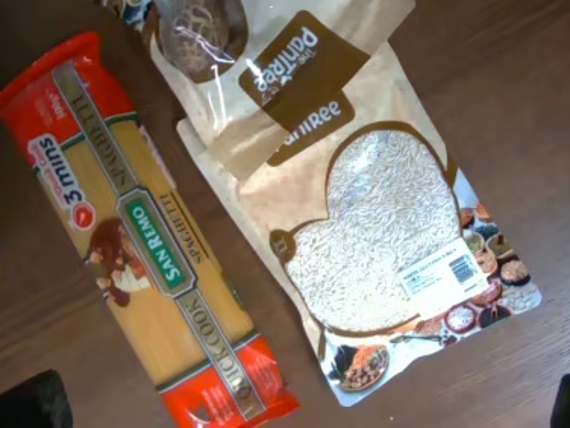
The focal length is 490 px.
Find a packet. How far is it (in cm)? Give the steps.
Location: (62, 105)
Endpoints: (34, 63), (253, 426)
Span in pixels = √((253 − 34)² + (426 − 63)²) = 424 px
Real span ≈ 29.8 cm
Distance from the camera = focal length × real span / span in pixels = 490 × 29.8 / 424 = 34.4 cm
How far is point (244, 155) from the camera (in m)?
0.337
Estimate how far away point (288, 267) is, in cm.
33.9
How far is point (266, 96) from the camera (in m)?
0.329
